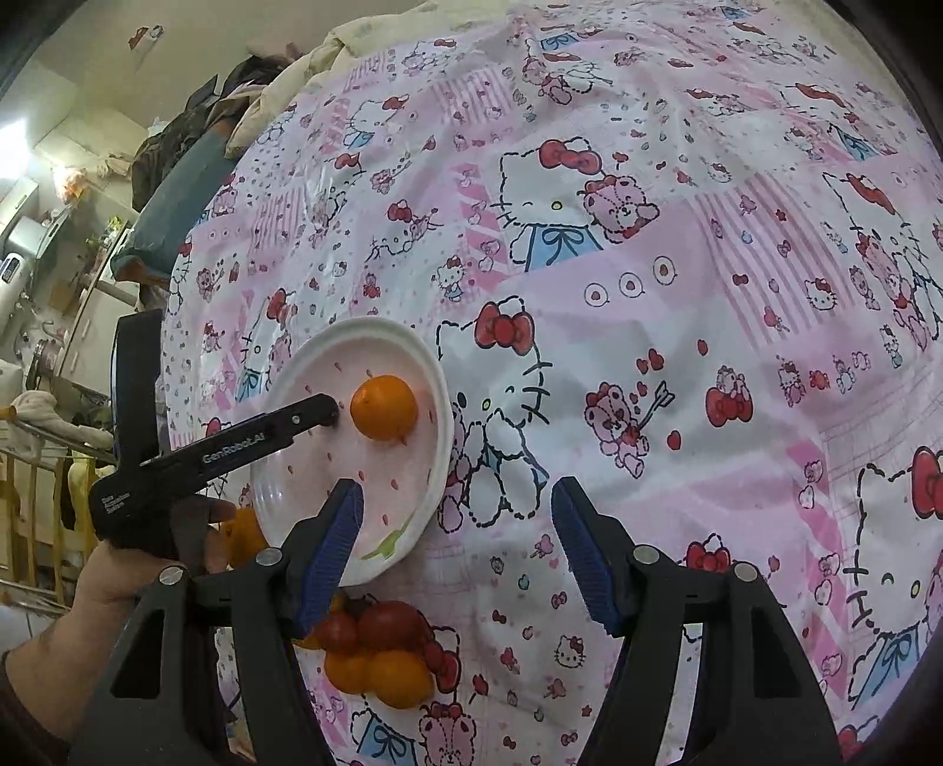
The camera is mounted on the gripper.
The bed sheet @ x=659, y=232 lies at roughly 17.8 centimeters from the camera.
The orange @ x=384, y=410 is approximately 4.3 centimeters in width.
